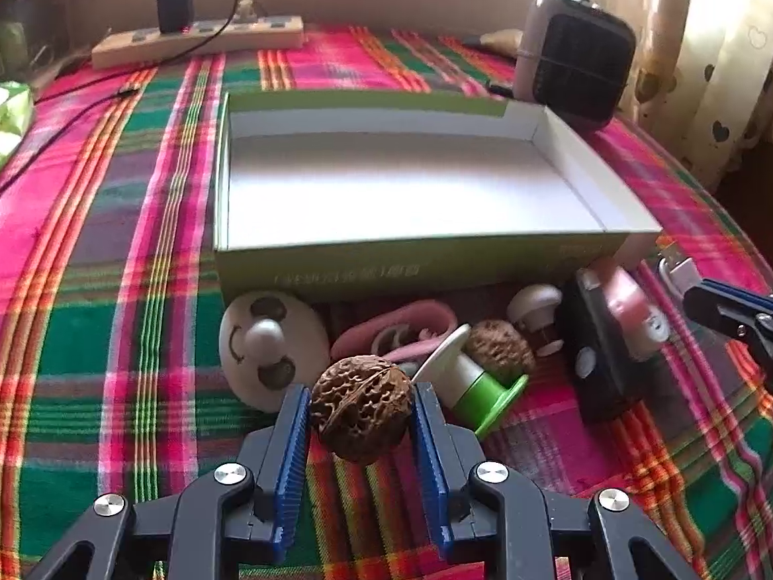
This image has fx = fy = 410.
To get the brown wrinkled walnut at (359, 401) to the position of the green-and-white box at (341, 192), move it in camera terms 0.9 cm left, 8.3 cm up and 11.9 cm forward.
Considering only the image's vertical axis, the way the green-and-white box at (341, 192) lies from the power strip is down.
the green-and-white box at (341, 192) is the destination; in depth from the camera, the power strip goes closer
